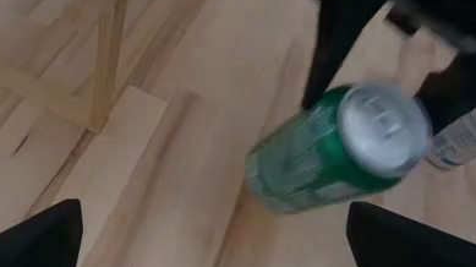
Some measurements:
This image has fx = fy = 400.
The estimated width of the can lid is 5 centimetres.
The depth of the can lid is 21 centimetres.
